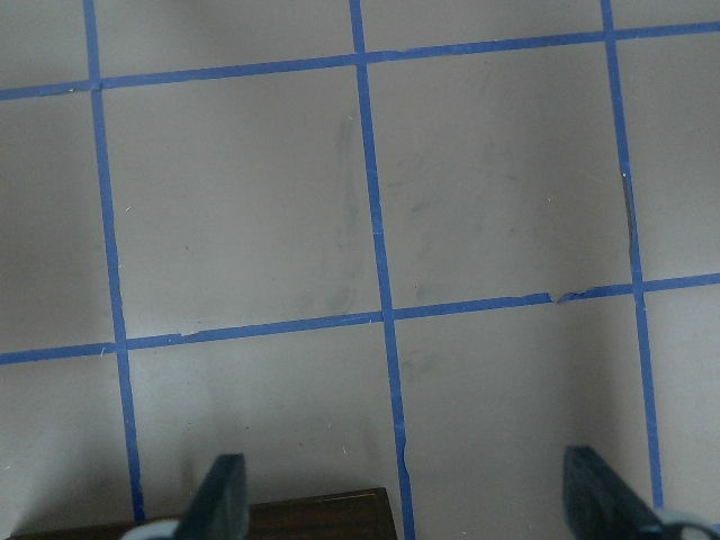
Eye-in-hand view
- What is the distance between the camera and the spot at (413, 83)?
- 479 mm
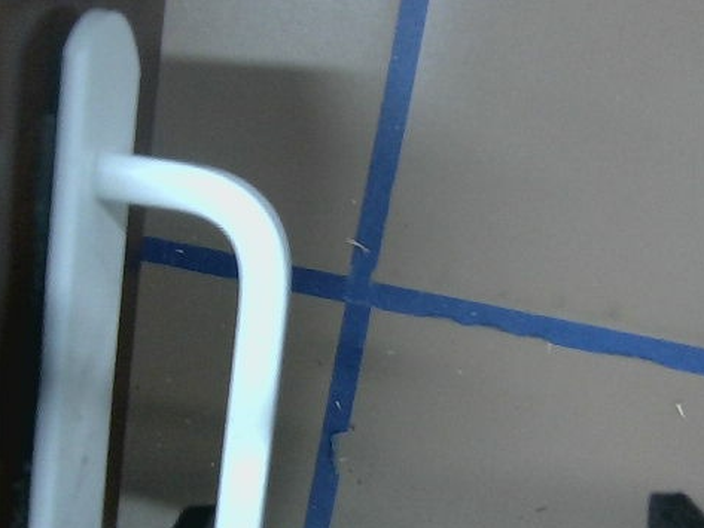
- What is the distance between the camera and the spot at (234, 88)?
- 252 mm
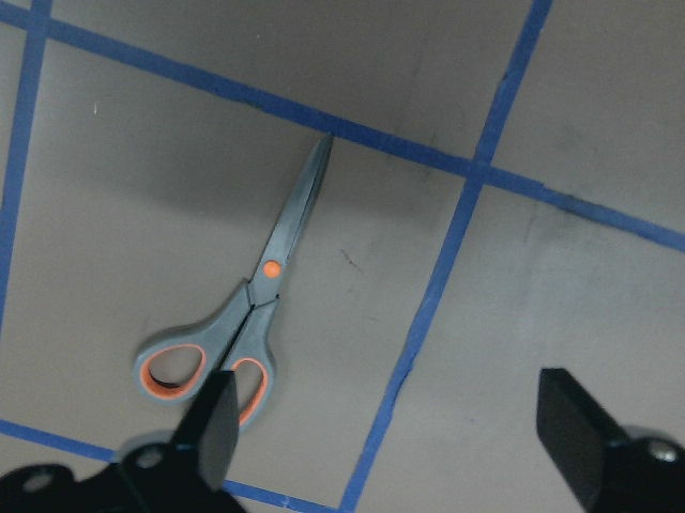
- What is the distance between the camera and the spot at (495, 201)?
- 277 mm
